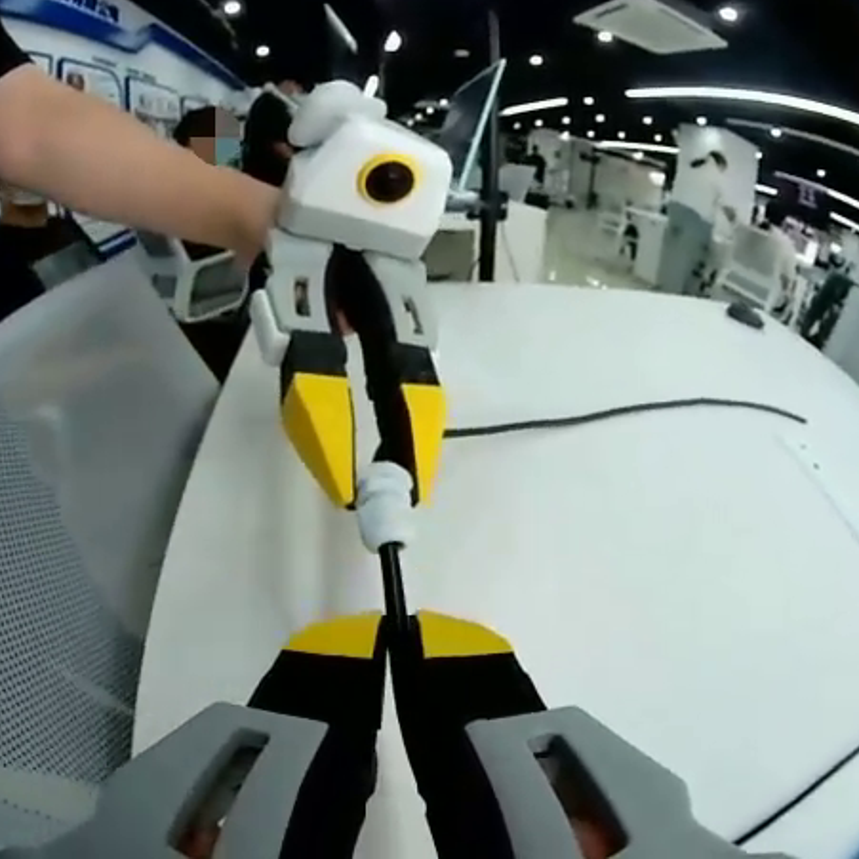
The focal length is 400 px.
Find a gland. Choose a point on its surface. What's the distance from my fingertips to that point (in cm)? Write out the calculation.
Where the fingertips would meet: at (392, 602), depth ≈ 12.5 cm
Gland: at (383, 499), depth ≈ 13.4 cm
Ahead = object depth - fingertip depth = 13.4 - 12.5 = 0.9 cm
Right of the fingertips ≈ -0.3 cm
Down from the fingertips ≈ -3.4 cm
Distance = √(ahead² + right² + down²) = √(0.9² + (-0.3)² + (-3.4)²) = 3.5 cm
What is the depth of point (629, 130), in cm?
365.0
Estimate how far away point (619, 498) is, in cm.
24.4
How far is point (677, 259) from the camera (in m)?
2.579
